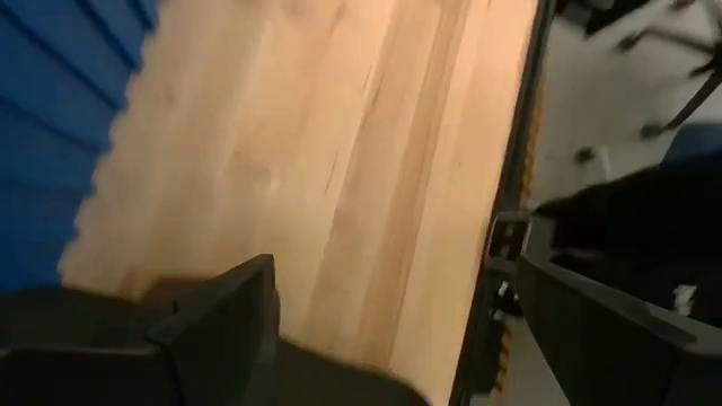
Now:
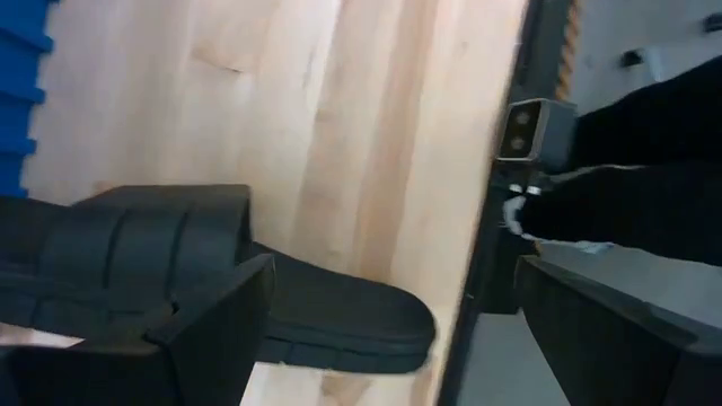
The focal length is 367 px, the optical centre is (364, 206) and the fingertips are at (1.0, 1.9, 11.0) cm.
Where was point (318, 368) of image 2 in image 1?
out of view
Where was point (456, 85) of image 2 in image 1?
[453, 192]
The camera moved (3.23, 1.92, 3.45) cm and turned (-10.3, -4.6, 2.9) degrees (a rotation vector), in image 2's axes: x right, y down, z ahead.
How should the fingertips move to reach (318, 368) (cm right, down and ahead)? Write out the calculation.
Same point in image 1: out of view, so can't triangulate
Estimated depth ~ 19.2 cm
Right of the camera = (x - centre x) * depth / focal length = (318 - 364) * 19.2 / 367 = -2.4 cm
Down from the camera = (y - centre y) * depth / focal length = (368 - 206) * 19.2 / 367 = 8.5 cm
Offset = (right, down, depth) - fingertips = (-2.4, 8.5, 19.2) - (1.0, 1.9, 11.0) = (-3.4, 6.6, 8.2) cm
Between the fingers? no
